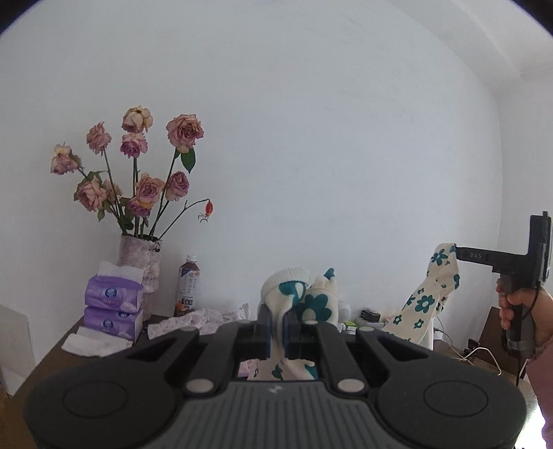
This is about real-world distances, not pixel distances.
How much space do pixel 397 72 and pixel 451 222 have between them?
2.499 ft

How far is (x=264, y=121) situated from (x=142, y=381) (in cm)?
82.2

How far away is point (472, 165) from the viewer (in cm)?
106.3

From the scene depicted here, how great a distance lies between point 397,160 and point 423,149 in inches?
7.26

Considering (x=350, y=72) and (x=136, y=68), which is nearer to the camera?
(x=136, y=68)

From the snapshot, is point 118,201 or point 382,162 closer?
point 118,201

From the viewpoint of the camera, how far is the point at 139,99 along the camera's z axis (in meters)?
0.615

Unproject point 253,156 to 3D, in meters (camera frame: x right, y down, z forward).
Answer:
(-0.070, -0.289, 0.759)

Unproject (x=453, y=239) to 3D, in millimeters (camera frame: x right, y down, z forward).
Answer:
(897, -53, 1070)

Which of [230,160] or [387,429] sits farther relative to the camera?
[230,160]

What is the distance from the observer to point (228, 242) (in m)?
0.775

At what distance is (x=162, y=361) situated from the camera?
68mm

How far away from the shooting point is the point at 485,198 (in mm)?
1137

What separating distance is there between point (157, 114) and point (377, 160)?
79.0 cm

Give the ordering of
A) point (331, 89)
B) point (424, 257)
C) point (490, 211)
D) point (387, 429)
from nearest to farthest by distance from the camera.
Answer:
1. point (387, 429)
2. point (331, 89)
3. point (424, 257)
4. point (490, 211)

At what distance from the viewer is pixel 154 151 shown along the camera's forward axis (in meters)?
0.662

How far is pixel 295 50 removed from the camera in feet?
2.388

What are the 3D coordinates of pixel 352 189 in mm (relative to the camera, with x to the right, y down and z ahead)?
(272, -217, 873)

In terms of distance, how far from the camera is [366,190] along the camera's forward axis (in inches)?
35.04

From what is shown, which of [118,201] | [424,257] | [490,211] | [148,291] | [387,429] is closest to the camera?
[387,429]

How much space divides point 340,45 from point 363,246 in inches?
32.48

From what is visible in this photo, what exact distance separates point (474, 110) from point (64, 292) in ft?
7.176

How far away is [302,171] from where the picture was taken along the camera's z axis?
811 mm
